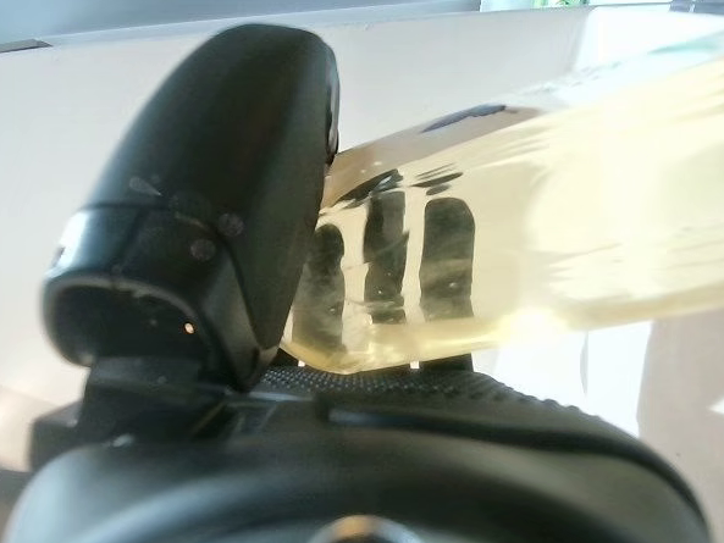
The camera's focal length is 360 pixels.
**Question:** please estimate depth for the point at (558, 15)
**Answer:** Estimated at 219 millimetres.

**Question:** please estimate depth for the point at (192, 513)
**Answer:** Estimated at 41 millimetres.

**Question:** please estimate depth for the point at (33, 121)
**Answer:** Estimated at 245 millimetres.

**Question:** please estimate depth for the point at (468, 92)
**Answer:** Estimated at 236 millimetres.

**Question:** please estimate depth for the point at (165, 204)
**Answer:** Estimated at 50 millimetres.

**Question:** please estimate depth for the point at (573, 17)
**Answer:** Estimated at 217 millimetres.

